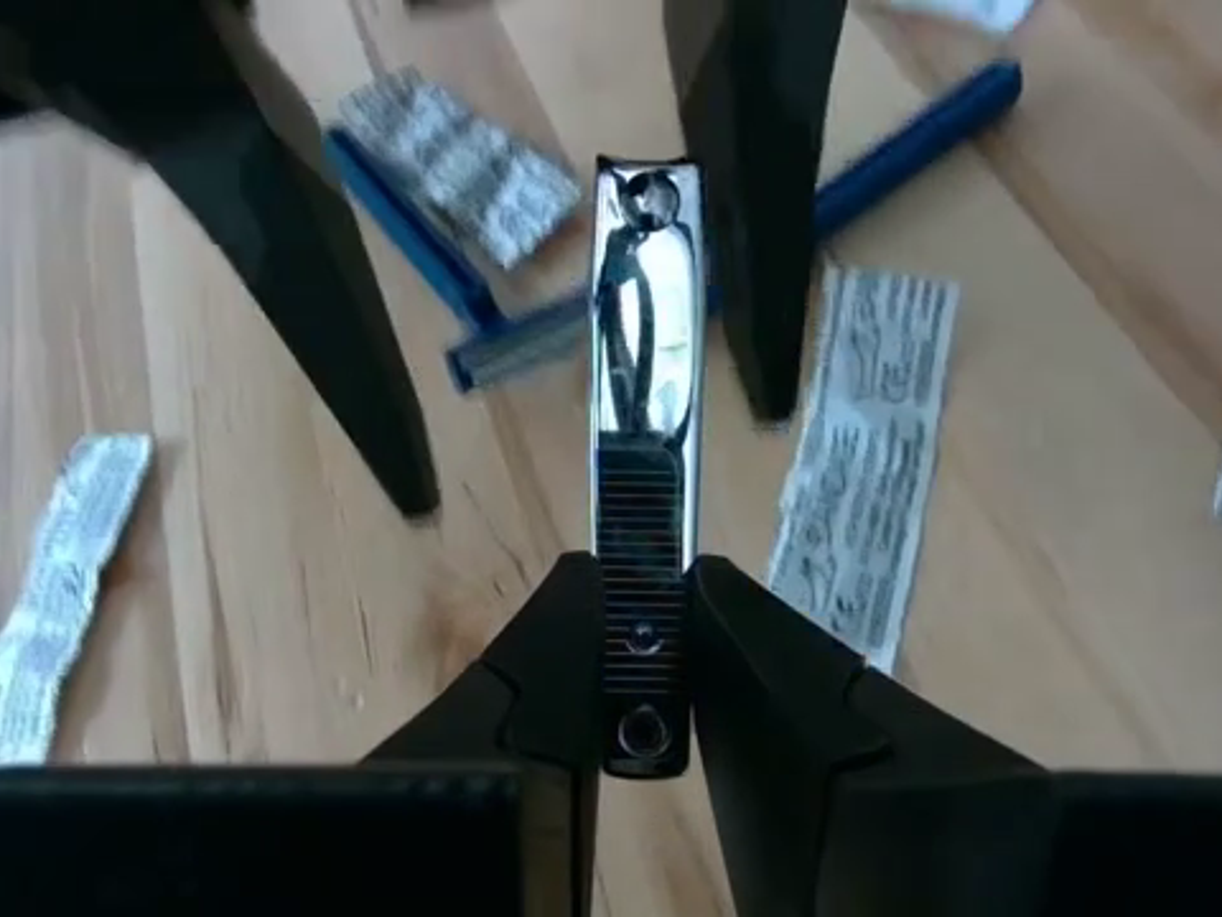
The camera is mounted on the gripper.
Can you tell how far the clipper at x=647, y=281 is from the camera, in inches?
4.1 inches
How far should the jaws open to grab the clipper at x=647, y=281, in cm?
1.3 centimeters
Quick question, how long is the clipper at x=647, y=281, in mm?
77 millimeters
